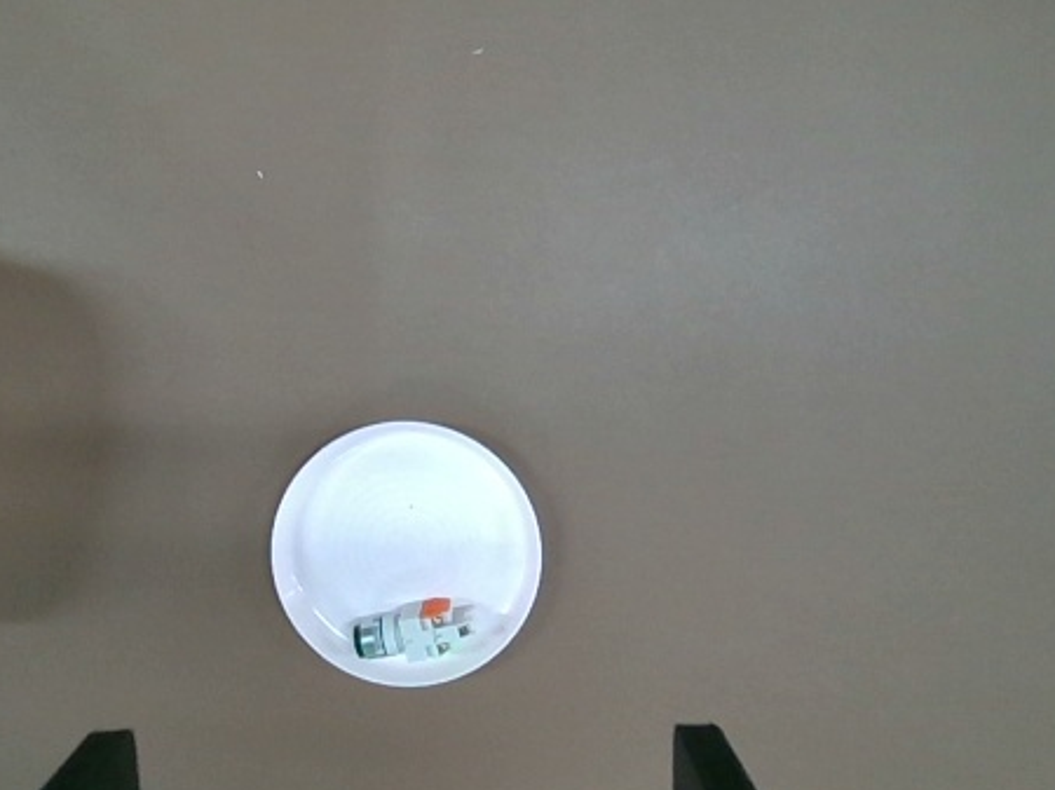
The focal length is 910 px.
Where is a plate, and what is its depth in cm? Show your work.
Position in the image: (406, 514)
Opposite edges: (273, 554), (540, 554)
Apparent span = 540 - 273 = 267 px
Real span: about 18.3 cm
Depth = focal length * real span / apparent span = 910 * 18.3 / 267 = 62.4 cm
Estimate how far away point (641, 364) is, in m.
0.615
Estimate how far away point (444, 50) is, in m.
0.602
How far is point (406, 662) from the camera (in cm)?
62.3
